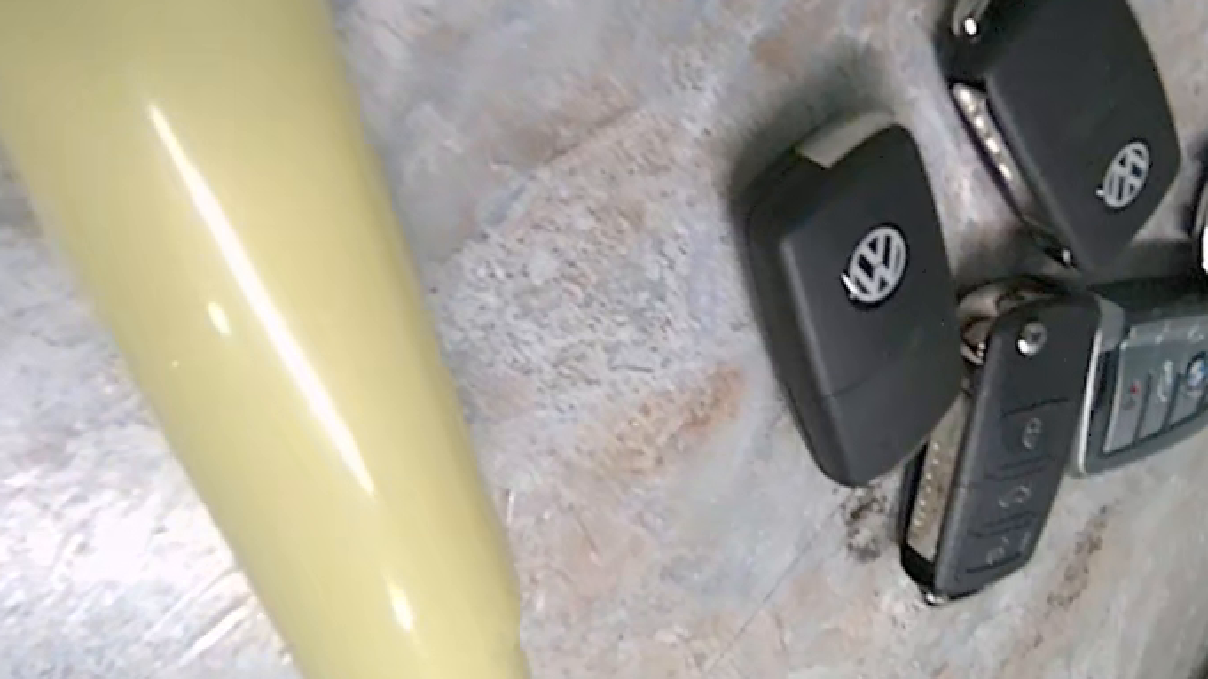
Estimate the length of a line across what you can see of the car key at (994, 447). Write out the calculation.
Real size: about 6.4 cm
Edges: (945, 602), (1046, 286)
Size in pixels = sqrt((1046 - 945)^2 + (602 - 286)^2) = 332 px
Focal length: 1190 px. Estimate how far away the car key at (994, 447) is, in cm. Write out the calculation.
Distance = focal length * real size / size in pixels = 1190 * 6.4 / 332 = 22.9 cm
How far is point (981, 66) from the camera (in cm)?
19.6
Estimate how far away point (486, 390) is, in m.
0.178
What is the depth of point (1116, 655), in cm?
33.1
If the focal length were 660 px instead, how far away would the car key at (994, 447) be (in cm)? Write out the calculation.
Distance = focal length * real size / size in pixels = 660 * 6.4 / 332 = 12.7 cm
